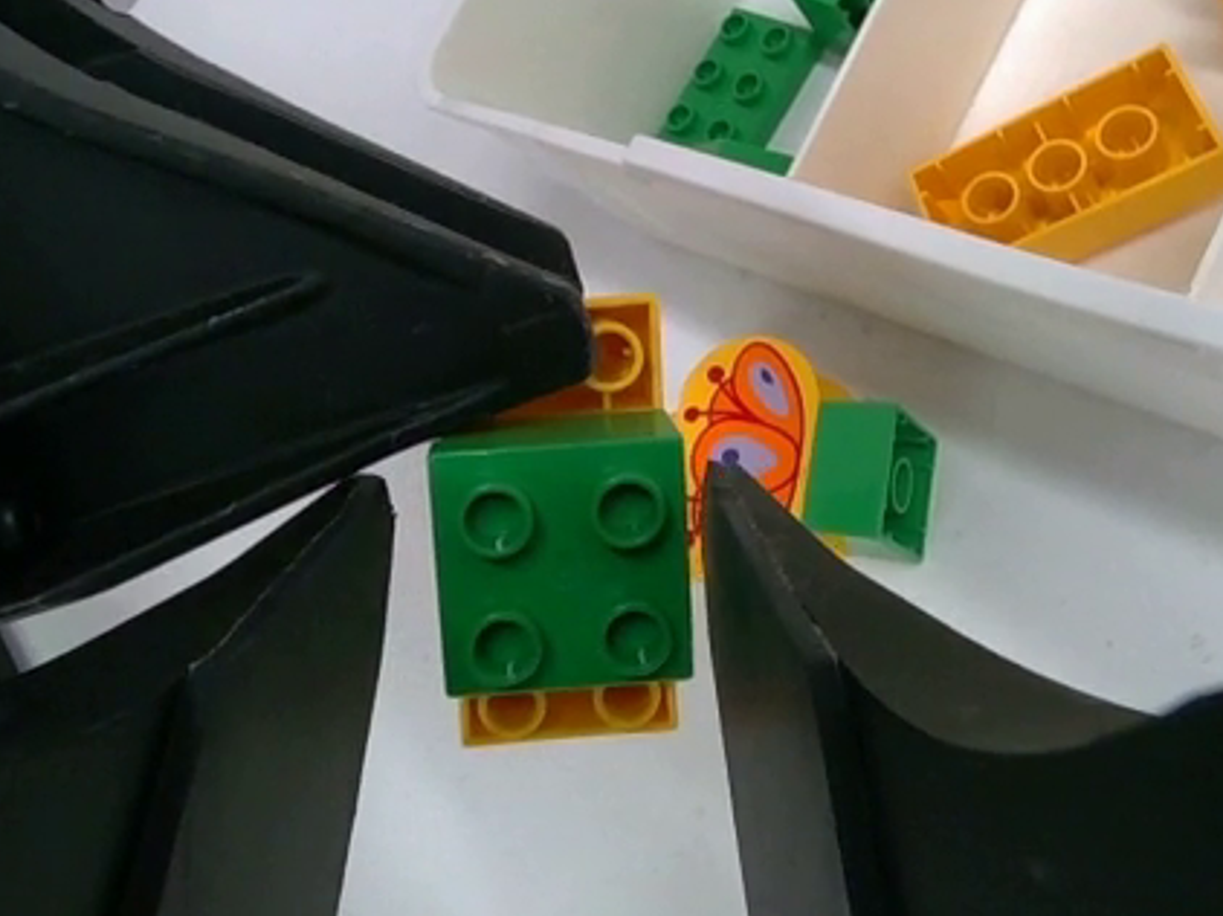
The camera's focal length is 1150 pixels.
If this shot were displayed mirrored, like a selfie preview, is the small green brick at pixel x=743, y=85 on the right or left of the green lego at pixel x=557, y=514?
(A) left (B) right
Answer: A
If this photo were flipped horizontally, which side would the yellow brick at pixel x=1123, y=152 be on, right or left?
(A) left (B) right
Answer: A
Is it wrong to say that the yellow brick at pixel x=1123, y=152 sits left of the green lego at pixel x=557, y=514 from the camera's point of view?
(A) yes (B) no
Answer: A
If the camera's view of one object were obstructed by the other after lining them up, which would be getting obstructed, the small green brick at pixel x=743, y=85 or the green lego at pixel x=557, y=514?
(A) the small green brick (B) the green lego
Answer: A
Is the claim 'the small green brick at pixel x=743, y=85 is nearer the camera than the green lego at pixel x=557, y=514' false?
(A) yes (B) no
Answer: A
